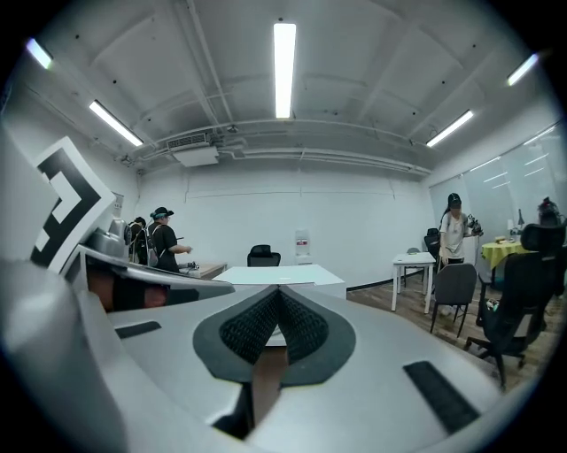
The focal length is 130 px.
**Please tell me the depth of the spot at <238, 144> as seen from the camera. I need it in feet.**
~7.3 feet

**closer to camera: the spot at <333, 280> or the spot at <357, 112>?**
the spot at <333, 280>

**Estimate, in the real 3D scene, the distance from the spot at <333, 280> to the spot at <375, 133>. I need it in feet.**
~11.9 feet

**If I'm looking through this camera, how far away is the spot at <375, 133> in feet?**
~7.9 feet

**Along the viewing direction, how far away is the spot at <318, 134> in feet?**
~7.8 feet

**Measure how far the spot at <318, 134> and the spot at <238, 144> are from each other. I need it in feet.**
~5.2 feet

